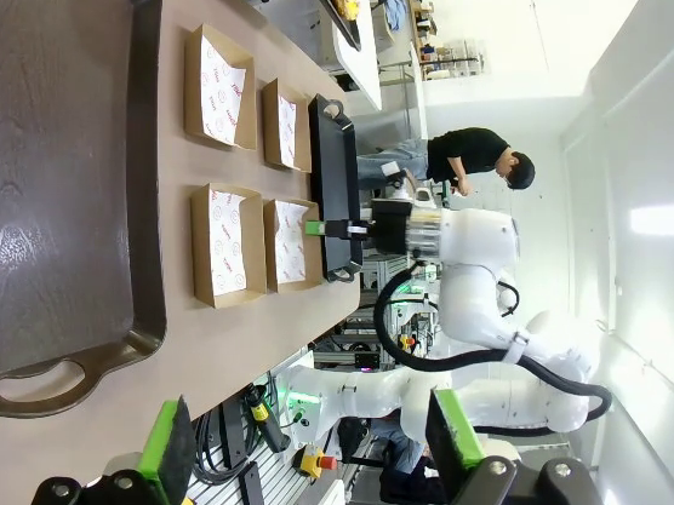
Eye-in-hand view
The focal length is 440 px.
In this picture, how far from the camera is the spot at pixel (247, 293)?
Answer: 0.59m
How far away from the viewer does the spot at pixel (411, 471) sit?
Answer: 2.86m
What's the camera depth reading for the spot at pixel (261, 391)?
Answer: 0.87m
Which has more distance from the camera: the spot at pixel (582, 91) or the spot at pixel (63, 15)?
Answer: the spot at pixel (582, 91)
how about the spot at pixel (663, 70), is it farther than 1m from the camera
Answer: yep
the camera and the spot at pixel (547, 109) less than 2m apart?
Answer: nope
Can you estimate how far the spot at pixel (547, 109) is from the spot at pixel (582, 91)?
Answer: 0.41m
